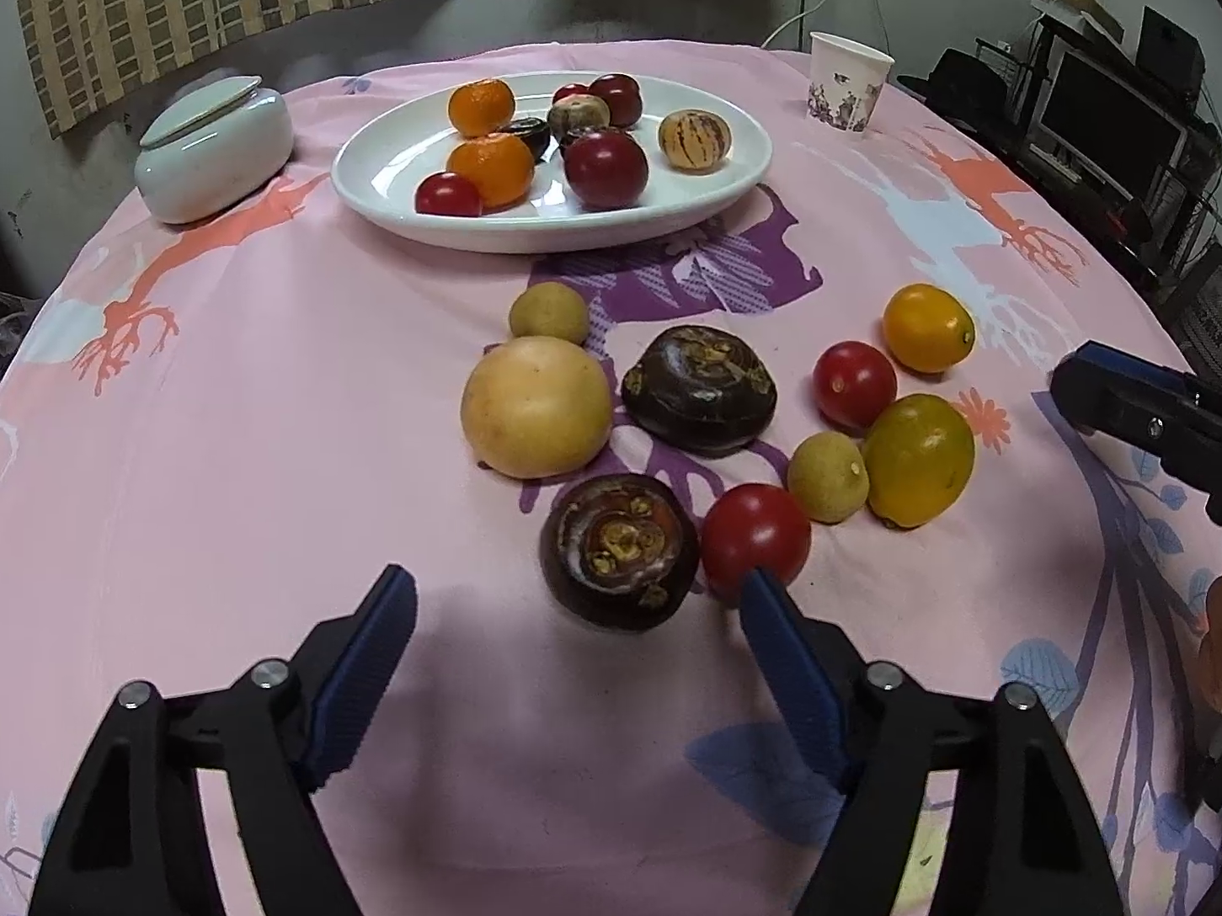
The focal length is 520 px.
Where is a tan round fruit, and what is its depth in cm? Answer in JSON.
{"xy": [536, 410], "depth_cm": 14.4}
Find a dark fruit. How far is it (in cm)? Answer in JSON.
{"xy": [616, 543], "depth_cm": 12.7}
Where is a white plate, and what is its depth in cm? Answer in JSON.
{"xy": [405, 144], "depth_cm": 29.5}
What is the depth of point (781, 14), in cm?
78.6
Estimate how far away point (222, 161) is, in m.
0.264
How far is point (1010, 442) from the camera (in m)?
0.164
